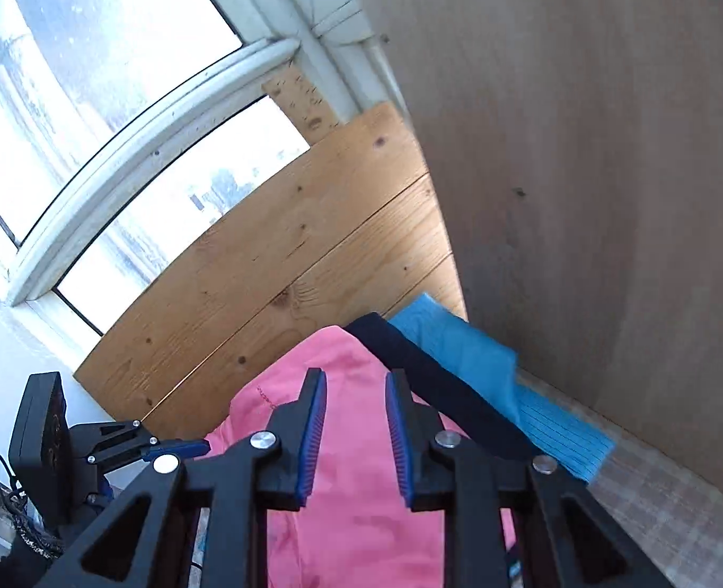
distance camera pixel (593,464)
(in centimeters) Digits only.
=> 15.0
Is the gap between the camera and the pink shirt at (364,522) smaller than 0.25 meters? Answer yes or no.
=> yes
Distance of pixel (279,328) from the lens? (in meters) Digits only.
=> 0.325
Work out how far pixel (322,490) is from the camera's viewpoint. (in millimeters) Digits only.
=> 185
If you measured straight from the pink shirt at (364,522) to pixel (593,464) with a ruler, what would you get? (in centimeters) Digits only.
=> 15.2
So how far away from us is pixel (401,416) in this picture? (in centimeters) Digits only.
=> 8.9
